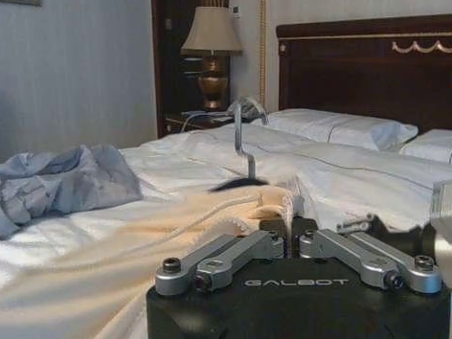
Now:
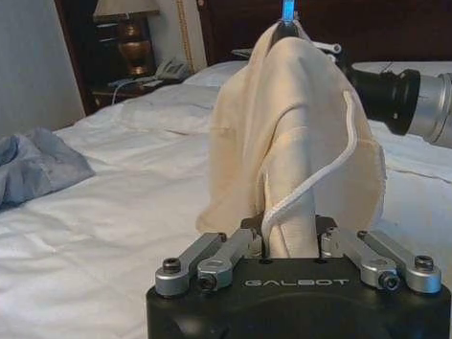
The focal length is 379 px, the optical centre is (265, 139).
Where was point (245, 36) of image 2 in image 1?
[322, 86]
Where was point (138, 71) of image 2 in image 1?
[212, 105]
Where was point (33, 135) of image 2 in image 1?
[99, 149]
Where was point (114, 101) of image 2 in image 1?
[183, 129]
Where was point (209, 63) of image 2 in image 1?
[280, 107]
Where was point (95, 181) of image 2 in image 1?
[140, 205]
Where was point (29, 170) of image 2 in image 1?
[81, 183]
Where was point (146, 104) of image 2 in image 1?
[211, 138]
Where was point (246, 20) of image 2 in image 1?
[324, 70]
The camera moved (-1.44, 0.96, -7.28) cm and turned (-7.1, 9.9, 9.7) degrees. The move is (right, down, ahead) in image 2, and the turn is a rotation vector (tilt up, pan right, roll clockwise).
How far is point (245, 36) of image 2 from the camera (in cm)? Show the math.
Same point in image 1: (322, 86)
Lens distortion: small
Without the rotation = (322, 86) rotated by (7.1, -9.9, -9.7) degrees = (243, 34)
Parallax in x = 243 - 245 = -2 px, too small to triangulate
Estimated depth: about 230.1 cm
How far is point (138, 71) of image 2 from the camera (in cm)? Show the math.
Same point in image 1: (212, 105)
Lens distortion: small
Without the rotation = (212, 105) rotated by (7.1, -9.9, -9.7) degrees = (132, 70)
Parallax in x = 132 - 138 = -6 px, too small to triangulate
Estimated depth: about 264.3 cm
